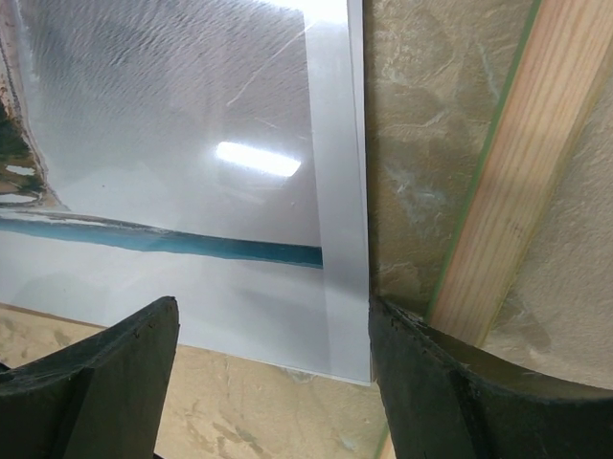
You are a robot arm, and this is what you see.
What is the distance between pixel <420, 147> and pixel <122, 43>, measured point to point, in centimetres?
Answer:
10.8 cm.
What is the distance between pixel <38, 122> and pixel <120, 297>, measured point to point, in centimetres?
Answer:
9.2 cm.
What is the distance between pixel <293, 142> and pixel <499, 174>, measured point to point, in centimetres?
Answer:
6.3 cm.
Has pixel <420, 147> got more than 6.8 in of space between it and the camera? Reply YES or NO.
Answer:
NO.
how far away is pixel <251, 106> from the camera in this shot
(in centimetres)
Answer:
13.7 cm.
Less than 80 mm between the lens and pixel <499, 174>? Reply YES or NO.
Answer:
NO.
